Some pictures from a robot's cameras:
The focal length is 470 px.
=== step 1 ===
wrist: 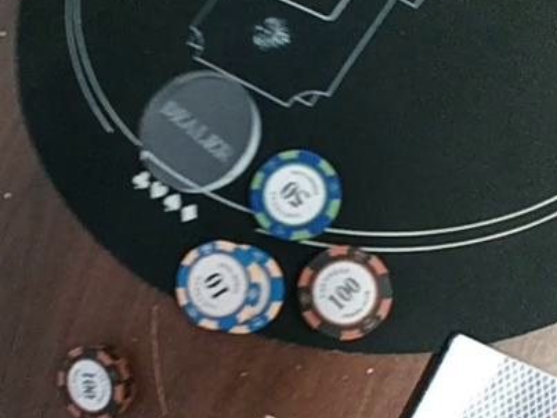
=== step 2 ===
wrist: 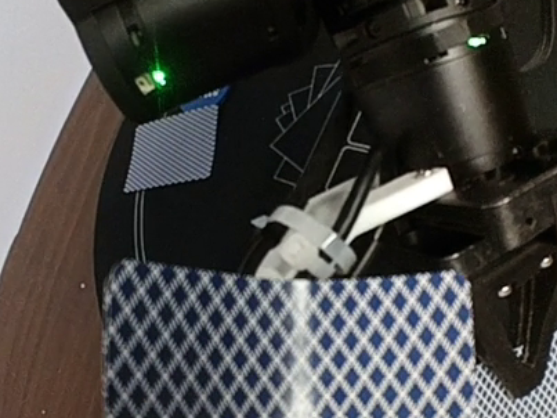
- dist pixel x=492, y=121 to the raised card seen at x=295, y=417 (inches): 4.0
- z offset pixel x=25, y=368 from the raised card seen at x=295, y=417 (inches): 11.3
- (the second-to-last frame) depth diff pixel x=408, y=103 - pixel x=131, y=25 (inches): -1.7
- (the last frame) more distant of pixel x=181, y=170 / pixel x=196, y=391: pixel x=181, y=170
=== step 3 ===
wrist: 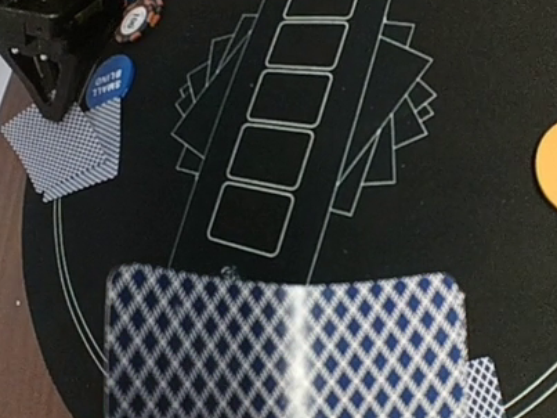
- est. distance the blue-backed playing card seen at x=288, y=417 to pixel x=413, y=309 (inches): 1.0
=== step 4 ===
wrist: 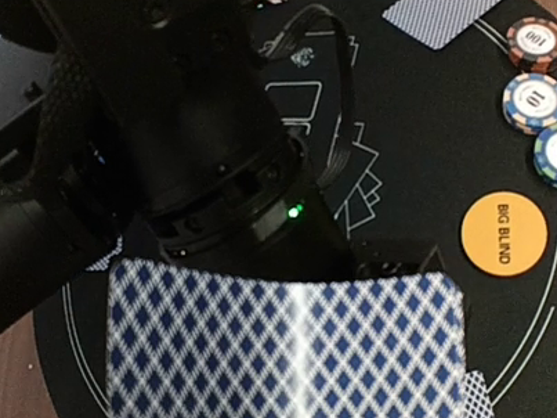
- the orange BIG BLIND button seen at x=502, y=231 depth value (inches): 9.3
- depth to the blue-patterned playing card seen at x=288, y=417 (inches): 2.5
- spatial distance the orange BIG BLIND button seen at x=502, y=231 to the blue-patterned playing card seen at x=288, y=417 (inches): 8.4
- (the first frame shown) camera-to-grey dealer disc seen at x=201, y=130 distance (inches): 8.6
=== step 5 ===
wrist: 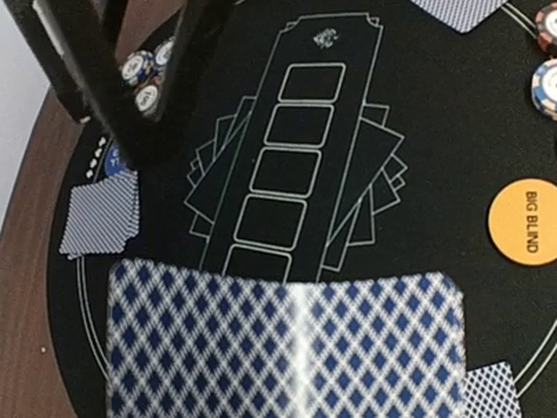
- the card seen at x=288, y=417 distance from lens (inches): 2.5
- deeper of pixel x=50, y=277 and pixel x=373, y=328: pixel x=50, y=277
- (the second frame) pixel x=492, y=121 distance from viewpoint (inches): 4.9
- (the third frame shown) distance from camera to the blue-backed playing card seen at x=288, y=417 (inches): 2.4
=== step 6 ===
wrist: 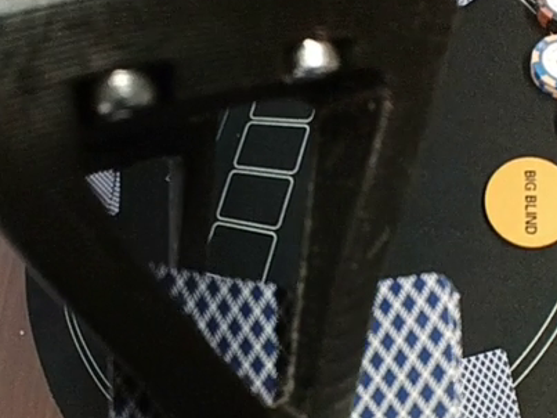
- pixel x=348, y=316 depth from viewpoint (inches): 2.3
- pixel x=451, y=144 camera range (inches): 9.6
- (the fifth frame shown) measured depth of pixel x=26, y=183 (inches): 18.2
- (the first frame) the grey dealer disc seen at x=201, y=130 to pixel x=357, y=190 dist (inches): 3.1
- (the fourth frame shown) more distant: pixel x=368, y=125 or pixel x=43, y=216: pixel x=368, y=125
